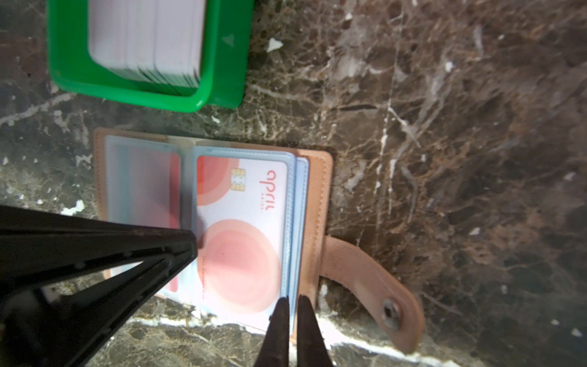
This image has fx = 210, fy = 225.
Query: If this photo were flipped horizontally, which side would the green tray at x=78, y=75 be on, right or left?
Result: right
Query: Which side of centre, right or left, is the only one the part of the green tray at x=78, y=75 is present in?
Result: left
